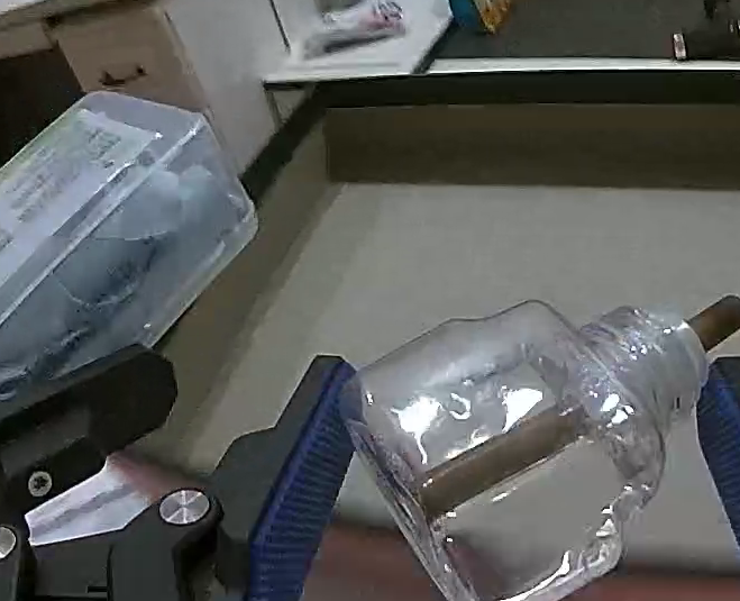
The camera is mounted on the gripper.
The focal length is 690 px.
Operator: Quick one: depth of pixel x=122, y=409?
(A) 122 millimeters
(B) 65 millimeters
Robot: A
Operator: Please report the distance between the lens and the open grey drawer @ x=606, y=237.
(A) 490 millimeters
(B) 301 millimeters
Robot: B
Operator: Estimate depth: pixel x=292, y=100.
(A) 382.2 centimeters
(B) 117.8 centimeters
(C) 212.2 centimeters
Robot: B
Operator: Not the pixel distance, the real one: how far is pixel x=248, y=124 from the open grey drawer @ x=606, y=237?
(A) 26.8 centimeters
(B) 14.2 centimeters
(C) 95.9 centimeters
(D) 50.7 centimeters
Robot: C
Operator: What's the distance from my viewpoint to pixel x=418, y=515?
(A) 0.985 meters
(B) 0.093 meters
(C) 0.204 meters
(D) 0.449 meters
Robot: B
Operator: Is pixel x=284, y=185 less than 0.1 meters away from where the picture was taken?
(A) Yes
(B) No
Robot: B
